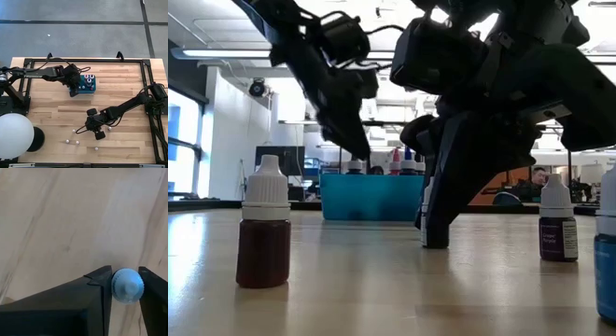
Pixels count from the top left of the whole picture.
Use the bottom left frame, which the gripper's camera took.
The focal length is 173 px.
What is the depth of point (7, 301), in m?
0.118
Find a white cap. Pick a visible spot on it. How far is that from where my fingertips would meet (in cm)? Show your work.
Where the fingertips would meet: at (126, 273), depth ≈ 10.9 cm
White cap: at (126, 284), depth ≈ 8.5 cm
Forward = object depth - fingertip depth = 8.5 - 10.9 = -2.4 cm
Right of the fingertips ≈ -0.2 cm
Down from the fingertips ≈ 0.1 cm
Straight-line distance = √(forward² + right² + down²) = √((-2.4)² + (-0.2)² + 0.1²) = 2.4 cm
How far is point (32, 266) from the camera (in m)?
0.122
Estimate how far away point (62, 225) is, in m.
0.128
